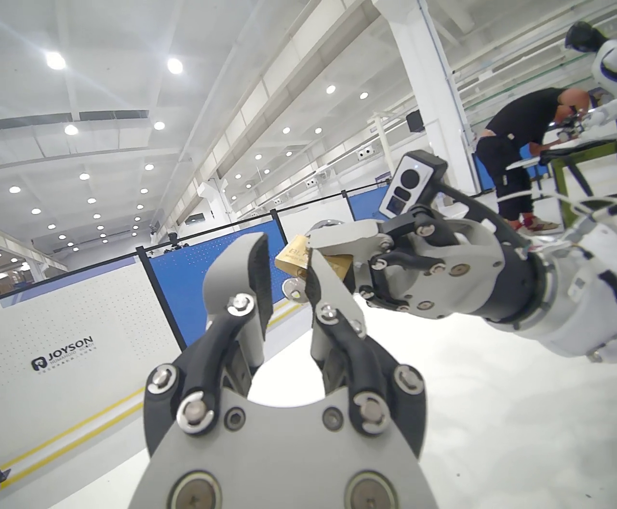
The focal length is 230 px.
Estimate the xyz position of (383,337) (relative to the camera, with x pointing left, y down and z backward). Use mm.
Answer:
(-205, 178, -508)

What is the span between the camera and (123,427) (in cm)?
144.3

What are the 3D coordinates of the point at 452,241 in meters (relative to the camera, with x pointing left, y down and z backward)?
(-0.102, -0.010, -0.143)

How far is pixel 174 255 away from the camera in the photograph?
2.047 metres

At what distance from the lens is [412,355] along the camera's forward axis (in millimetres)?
421

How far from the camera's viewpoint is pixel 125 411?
161.0cm

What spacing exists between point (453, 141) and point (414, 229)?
21.475ft

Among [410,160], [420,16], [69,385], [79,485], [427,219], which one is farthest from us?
[420,16]

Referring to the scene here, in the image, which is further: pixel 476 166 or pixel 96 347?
pixel 476 166

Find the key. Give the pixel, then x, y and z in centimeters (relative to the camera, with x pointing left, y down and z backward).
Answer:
[292, 289], at (0.0, 2.3, -16.3)

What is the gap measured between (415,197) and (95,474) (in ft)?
6.367

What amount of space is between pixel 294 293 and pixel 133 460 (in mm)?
508

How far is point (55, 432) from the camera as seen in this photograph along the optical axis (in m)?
1.425

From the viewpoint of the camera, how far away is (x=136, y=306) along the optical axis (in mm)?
1832

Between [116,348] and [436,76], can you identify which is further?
[436,76]

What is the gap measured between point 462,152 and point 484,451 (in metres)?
6.481

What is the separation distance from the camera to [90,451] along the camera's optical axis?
1286 mm

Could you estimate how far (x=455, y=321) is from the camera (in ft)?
1.534
